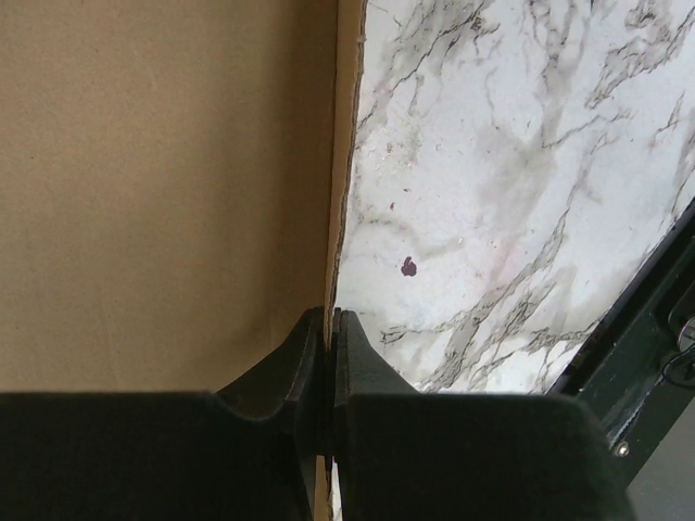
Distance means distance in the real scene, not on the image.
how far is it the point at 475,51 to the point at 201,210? approx. 13 cm
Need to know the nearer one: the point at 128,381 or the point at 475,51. the point at 128,381
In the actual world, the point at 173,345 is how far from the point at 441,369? approx. 13 cm
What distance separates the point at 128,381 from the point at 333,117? approx. 12 cm
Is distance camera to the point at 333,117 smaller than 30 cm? yes
